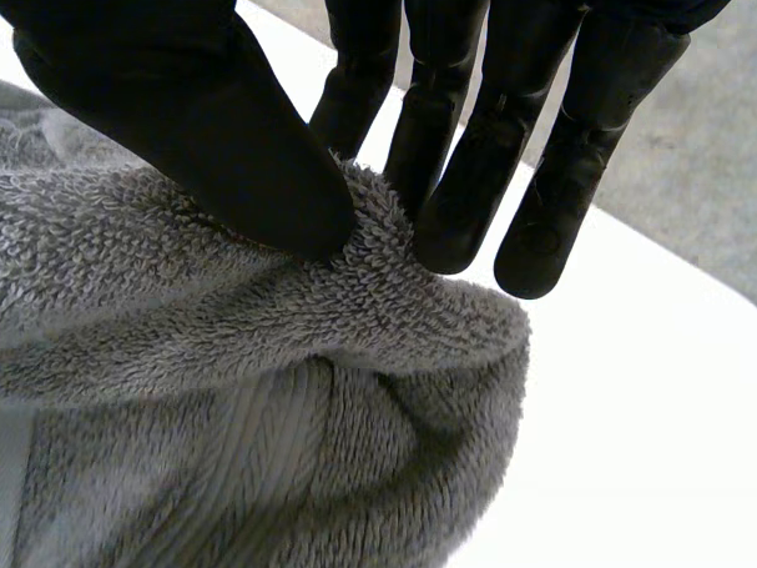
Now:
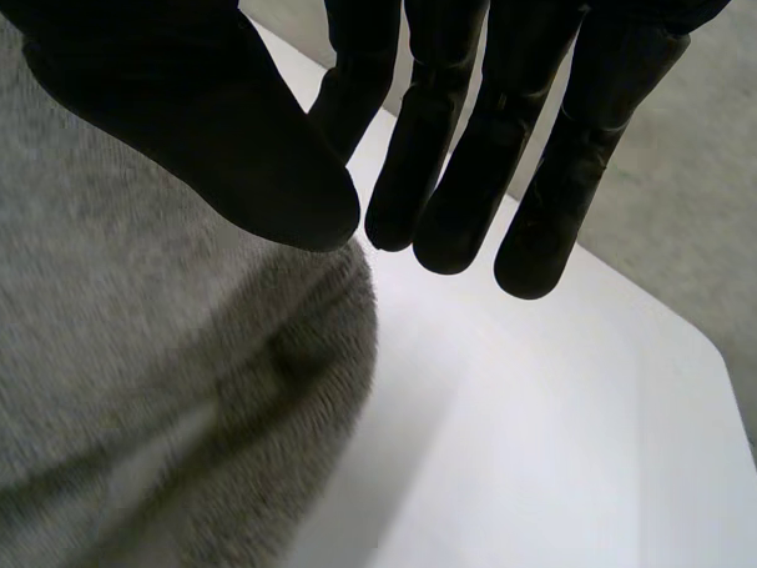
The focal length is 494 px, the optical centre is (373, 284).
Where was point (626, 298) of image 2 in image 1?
[666, 267]
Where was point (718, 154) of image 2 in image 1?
[756, 111]
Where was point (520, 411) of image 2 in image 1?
[578, 378]
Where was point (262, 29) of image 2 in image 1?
[273, 20]
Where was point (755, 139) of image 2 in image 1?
out of view
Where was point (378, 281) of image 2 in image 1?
hidden
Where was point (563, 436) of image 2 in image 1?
[623, 401]
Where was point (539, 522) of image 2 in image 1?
[612, 486]
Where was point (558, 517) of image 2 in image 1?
[629, 480]
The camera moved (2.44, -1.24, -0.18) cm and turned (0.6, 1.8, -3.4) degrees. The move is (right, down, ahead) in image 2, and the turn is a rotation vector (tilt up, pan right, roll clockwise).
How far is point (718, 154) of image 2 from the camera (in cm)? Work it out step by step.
Match in image 1: (756, 111)
Lens distortion: small
Corrected for the turn = (756, 111) rotated by (-0.6, -1.8, 3.4) degrees = (740, 143)
Shift in x = 740 − 718 = 22 px
Pixels from centre = 740 − 373 = 367 px
Depth = (focal length × move right − pixels from centre × move ahead) / shift = (494 × 2.44 − 367 × (-0.18)) / 22 = (1205.36 − (-66.06)) / 22 = 1271.42 / 22 = 57.8 cm
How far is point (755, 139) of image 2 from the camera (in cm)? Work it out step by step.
Match in image 1: out of view, so can't triangulate
Depth by eye ≈ 56.3 cm
